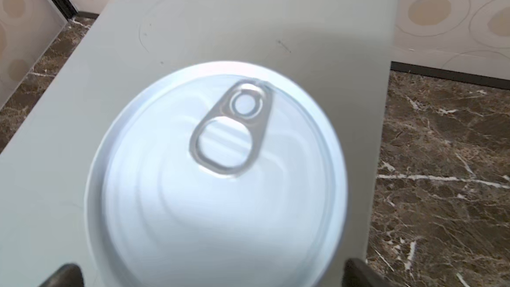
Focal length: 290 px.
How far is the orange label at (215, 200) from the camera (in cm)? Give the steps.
Real size ~ 12.7 cm
Endpoints: (85, 200), (347, 200)
Apparent size = 347 - 85 = 262 px
Depth = focal length * real size / apparent size = 290 * 12.7 / 262 = 14.1 cm
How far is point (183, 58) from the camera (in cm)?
19.5
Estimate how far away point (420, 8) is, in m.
0.492
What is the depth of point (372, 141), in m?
0.143
